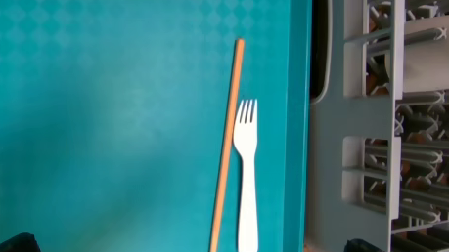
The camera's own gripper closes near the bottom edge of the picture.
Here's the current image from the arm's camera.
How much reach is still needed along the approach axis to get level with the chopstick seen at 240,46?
9.5 inches in the pointing direction.
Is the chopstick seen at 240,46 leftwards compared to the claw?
Nope.
